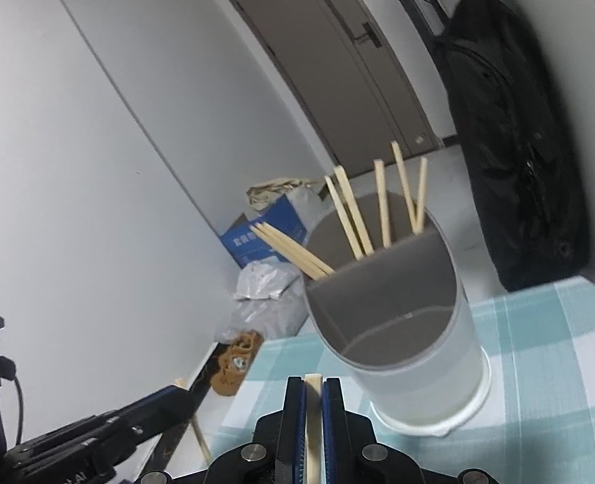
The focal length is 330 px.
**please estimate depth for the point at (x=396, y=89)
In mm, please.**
2124 mm

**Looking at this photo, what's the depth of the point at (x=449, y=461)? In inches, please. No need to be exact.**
7 in

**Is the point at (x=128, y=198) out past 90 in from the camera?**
No

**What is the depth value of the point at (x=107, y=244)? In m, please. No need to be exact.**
1.05 m

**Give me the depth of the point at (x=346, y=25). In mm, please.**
1972 mm

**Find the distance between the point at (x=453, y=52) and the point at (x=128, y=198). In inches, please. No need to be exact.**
47 in

